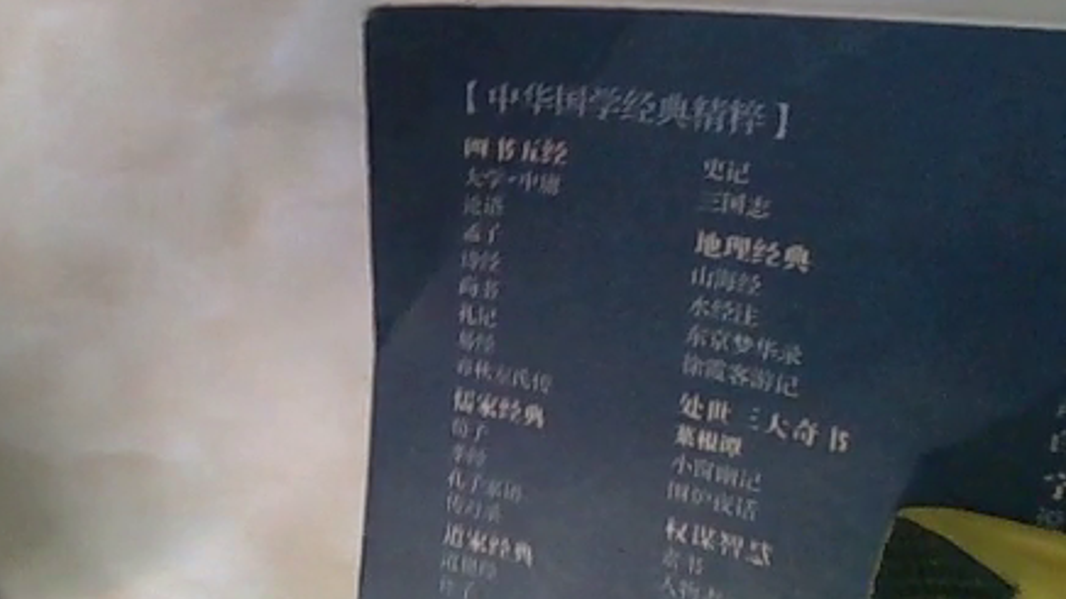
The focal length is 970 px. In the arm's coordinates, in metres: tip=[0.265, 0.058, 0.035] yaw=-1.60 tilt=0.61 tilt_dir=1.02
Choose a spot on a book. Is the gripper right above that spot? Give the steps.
Book: at (742, 287)
Going straight down, the gripper lands at: (551, 454)
Error right in the picture ≈ 0.021 m
Error up in the picture ≈ 0.024 m
Picture right, in the arm's axes = (cos(yaw), sin(yaw)) = (cos(-1.60), sin(-1.60)) = (-0.029, -1.000)
Picture up, in the arm's axes = (-sin(yaw), cos(yaw)) = (1.000, -0.029)
Move = error right × picture right + error up × picture up = 0.021 × (-0.029, -1.000) + 0.024 × (1.000, -0.029) = (0.023, -0.022) m
Goal = tip + move = (0.265, 0.058) + (0.023, -0.022) = (0.288, 0.036) m
Distance to move = √(0.023² + (-0.022)²) = 0.032 m
Lined up (within 0.02 m)? 0.032 ≥ 0.02, so no
